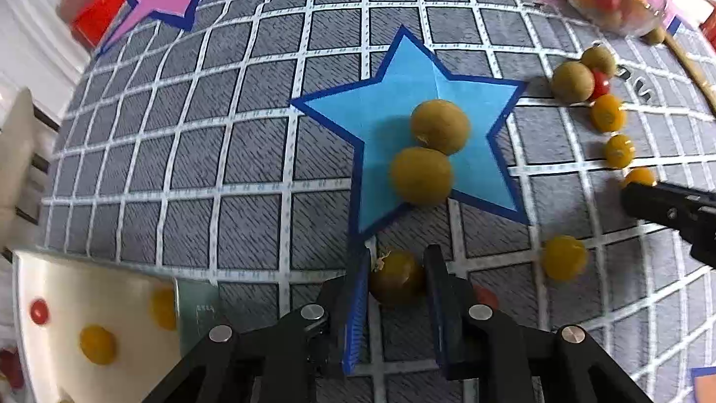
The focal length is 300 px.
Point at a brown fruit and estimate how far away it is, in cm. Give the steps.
Location: (396, 277)
Edges: (396, 249), (396, 305)
Size in the image = 305 − 249 = 56 px
Real size ≈ 2.1 cm
Distance from the camera = focal length × real size / size in the image = 300 × 2.1 / 56 = 11.2 cm
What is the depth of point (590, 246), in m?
0.131
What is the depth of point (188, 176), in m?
0.139
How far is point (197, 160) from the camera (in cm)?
14.3
